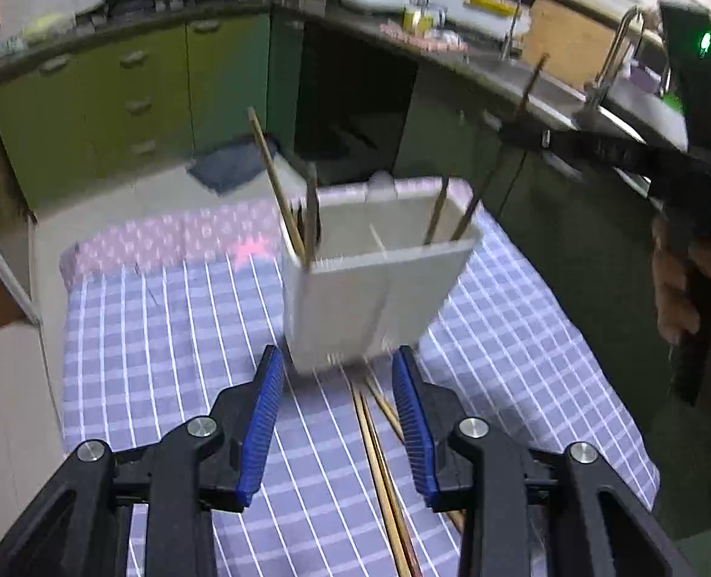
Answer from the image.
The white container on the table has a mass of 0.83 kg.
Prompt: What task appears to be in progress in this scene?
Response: Placing chopsticks into a container

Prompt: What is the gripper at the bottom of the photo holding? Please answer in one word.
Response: Nothing

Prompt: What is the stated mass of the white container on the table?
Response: 0.83 kg

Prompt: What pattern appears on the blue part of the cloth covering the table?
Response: It has a checked pattern formed by white lines.

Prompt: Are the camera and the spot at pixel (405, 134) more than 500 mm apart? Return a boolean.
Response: True

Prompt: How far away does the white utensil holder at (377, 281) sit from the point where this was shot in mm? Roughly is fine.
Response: 255 mm

